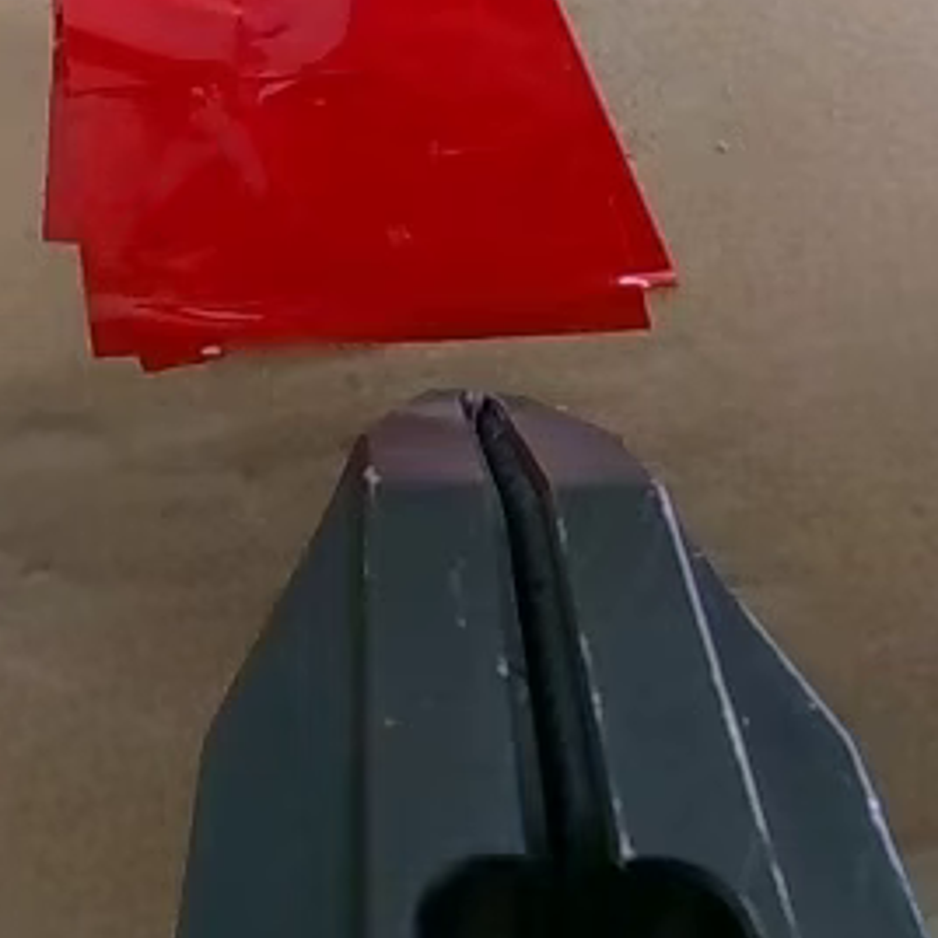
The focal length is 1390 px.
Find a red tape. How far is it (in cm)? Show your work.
Pixel: (334, 131)
Edges: (51, 153), (602, 109)
Apparent size = √((602 − 51)² + (153 − 109)²) = 553 px
Actual size ≈ 4.9 cm
Depth = focal length × actual size ÷ apparent size = 1390 × 4.9 ÷ 553 = 12.3 cm
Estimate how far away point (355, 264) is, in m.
0.113
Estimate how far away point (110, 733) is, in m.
0.090
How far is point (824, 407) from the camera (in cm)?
11.2
